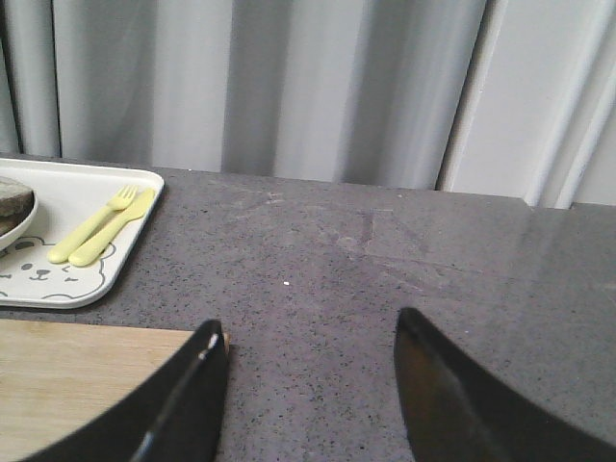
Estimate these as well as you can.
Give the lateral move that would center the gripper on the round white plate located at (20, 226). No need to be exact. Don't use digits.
twenty-eight centimetres left
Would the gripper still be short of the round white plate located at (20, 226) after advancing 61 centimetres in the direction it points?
no
